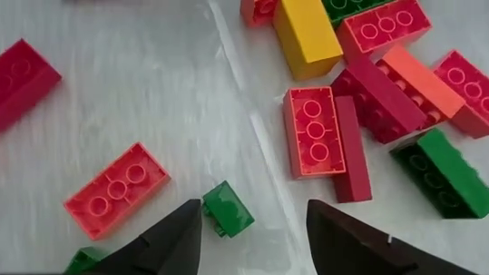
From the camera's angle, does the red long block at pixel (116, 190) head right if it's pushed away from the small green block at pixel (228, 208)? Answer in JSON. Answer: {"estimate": "no"}
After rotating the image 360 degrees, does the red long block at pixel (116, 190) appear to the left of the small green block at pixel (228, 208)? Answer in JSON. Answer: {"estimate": "yes"}
